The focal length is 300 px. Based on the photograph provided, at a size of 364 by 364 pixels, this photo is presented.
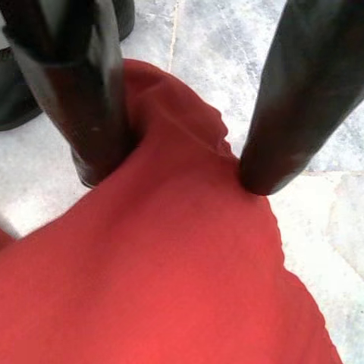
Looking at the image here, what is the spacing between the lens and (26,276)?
0.198 feet

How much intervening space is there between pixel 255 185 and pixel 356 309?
37.6cm

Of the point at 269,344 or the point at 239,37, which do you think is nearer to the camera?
the point at 269,344

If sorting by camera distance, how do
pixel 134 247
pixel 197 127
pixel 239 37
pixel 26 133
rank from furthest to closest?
pixel 239 37
pixel 26 133
pixel 197 127
pixel 134 247

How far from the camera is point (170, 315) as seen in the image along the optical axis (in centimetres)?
6.0

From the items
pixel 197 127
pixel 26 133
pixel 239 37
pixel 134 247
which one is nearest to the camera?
pixel 134 247

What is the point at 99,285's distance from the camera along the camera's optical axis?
0.06 meters

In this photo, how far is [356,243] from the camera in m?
0.39

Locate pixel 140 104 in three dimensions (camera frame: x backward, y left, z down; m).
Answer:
(-0.093, 0.013, -0.024)

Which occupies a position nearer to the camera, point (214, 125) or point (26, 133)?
point (214, 125)

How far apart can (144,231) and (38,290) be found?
0.03 metres

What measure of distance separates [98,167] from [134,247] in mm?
22

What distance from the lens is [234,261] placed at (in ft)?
0.23

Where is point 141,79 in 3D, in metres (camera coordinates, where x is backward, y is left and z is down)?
(-0.108, 0.015, -0.037)

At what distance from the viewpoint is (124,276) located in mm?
61

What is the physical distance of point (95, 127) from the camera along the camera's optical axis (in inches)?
2.38

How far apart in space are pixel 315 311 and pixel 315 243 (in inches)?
11.99

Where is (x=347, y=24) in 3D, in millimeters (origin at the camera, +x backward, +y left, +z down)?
(-46, -25, -23)

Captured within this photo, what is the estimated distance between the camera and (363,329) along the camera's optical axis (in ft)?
1.20

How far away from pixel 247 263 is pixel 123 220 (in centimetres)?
3.1

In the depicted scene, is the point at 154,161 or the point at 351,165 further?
the point at 351,165

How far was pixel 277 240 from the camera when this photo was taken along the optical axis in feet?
0.28

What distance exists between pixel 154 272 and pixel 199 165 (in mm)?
31
